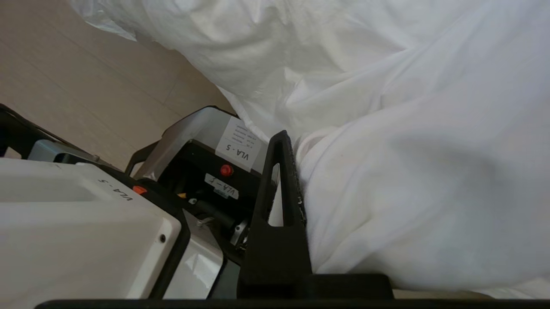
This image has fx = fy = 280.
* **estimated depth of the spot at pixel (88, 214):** 258 mm.
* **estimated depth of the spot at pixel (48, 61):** 1277 mm.
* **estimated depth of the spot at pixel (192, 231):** 334 mm.
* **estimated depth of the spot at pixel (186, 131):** 723 mm.
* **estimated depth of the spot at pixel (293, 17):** 307 mm.
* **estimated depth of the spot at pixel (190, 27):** 399 mm.
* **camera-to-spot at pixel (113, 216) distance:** 278 mm.
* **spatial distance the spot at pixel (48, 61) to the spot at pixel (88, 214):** 1442 mm.
